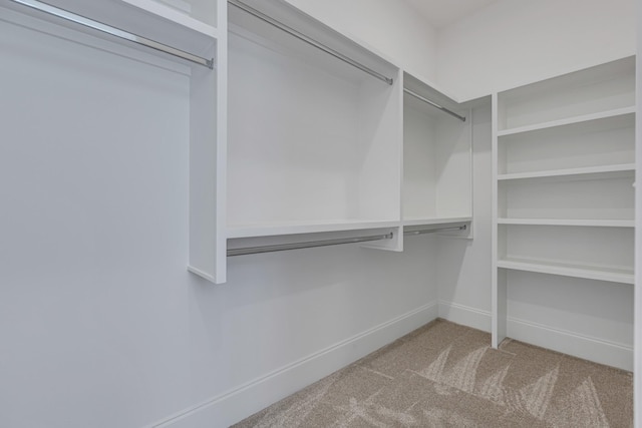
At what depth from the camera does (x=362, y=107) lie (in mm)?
2154

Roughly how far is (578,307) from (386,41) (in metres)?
2.49

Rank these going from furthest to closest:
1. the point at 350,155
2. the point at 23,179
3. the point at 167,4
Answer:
the point at 350,155, the point at 167,4, the point at 23,179

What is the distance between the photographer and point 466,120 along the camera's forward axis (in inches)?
109

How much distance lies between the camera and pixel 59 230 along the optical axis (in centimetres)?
110

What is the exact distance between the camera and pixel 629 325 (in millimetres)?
2070

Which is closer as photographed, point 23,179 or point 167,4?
point 23,179

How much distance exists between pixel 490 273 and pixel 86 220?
9.37ft

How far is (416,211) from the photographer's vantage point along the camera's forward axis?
9.02 ft

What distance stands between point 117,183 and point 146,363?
2.45ft

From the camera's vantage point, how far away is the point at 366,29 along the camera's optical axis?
2293 mm

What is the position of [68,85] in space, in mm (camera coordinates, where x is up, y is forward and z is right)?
(462, 1111, -907)

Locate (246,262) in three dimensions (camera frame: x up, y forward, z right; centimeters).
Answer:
(-25, 159, -39)

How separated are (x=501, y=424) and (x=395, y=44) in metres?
2.66

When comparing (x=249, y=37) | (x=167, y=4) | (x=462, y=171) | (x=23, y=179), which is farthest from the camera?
(x=462, y=171)

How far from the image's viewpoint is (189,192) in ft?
4.55

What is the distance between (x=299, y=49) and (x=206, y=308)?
143cm

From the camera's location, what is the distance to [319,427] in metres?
1.52

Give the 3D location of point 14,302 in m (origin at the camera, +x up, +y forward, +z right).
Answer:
(-0.29, 1.03, -1.02)

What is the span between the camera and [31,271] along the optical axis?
3.44 feet

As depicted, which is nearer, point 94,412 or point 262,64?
point 94,412

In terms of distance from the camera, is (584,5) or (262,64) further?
(584,5)

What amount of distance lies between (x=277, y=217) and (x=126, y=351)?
35.2 inches
